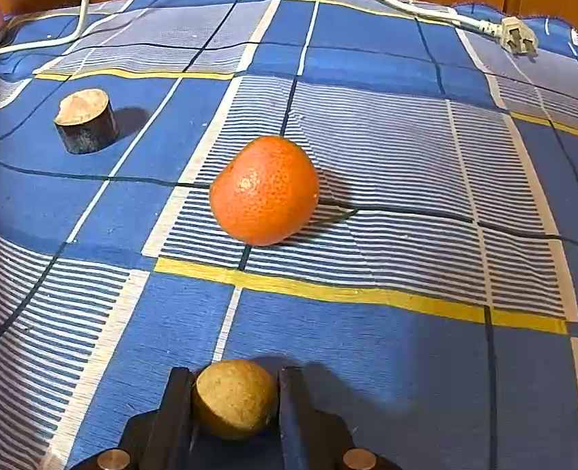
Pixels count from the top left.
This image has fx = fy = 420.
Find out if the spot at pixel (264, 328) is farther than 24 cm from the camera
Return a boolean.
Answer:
false
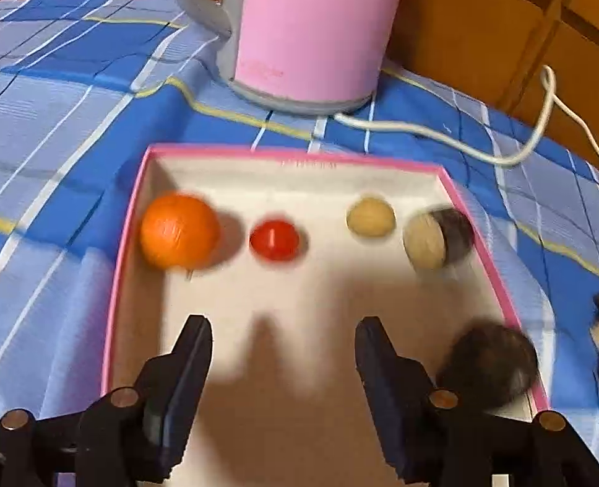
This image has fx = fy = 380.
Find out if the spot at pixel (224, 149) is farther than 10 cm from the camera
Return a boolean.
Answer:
true
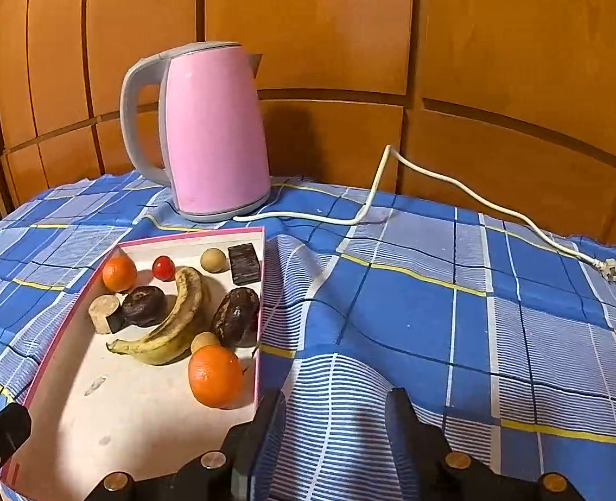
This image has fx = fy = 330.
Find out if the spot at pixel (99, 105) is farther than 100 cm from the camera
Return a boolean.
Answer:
false
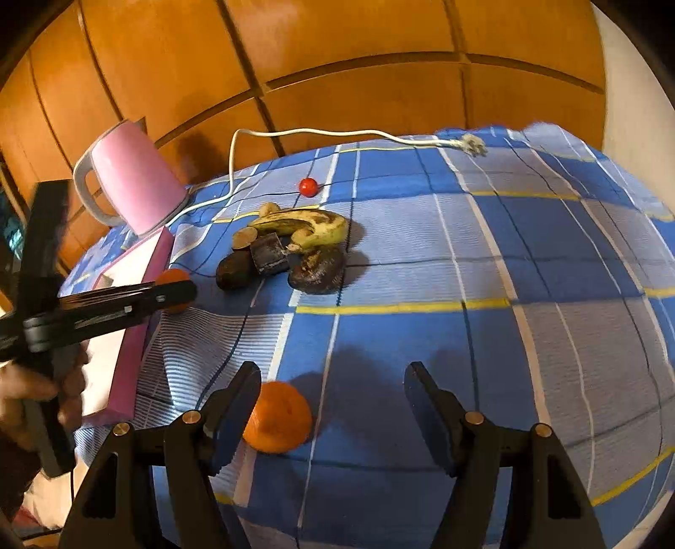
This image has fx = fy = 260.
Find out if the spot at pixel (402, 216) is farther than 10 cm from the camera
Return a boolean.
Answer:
true
